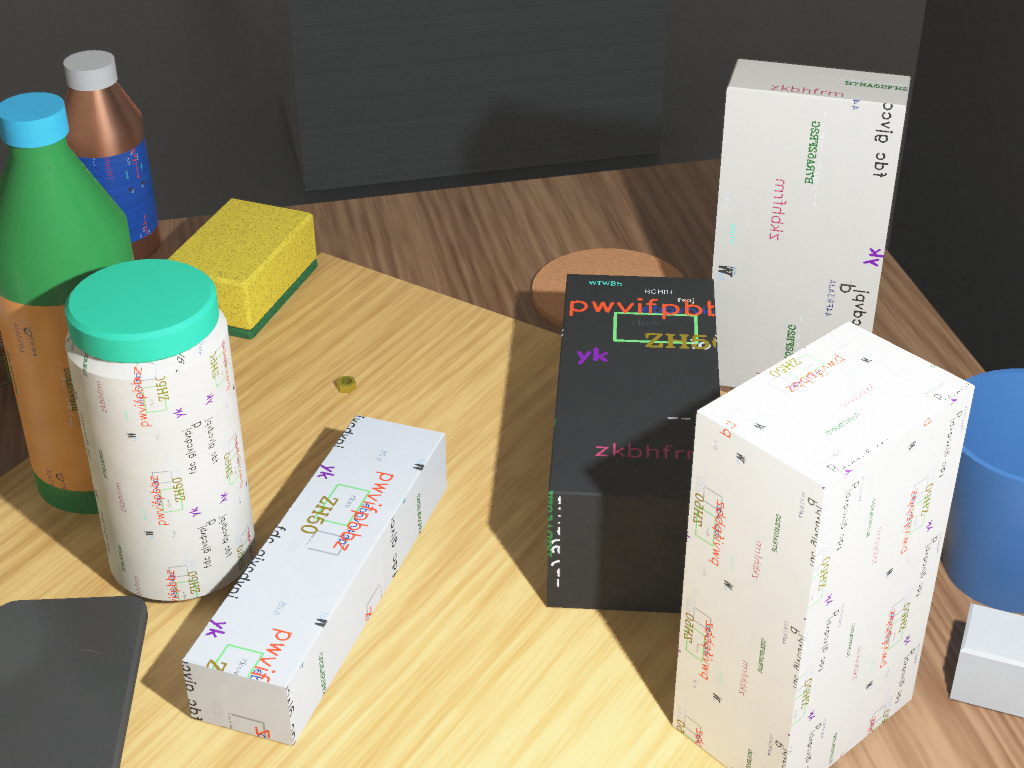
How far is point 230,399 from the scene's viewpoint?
2.347ft

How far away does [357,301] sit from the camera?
971 millimetres

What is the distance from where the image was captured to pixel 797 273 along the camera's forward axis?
2.773 ft

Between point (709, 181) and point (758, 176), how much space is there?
280 mm

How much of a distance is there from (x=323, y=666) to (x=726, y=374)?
0.310m

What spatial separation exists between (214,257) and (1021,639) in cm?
50.3

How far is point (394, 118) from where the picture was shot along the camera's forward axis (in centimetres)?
237.3

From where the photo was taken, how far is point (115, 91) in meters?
0.962

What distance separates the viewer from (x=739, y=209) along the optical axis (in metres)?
0.833

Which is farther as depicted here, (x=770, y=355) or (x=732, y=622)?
(x=770, y=355)

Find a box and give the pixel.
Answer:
[627,438]

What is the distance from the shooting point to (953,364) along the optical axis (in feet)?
3.005

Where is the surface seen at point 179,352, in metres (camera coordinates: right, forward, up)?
(-0.142, 0.677, 0.013)

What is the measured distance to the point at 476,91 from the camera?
2377 millimetres

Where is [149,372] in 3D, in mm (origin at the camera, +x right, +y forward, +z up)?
(-154, 675, 5)

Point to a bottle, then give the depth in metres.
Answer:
(112, 143), 0.963 metres

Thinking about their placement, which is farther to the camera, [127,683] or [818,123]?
[818,123]

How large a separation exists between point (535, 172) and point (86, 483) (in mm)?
1727

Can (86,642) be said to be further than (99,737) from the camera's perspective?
Yes
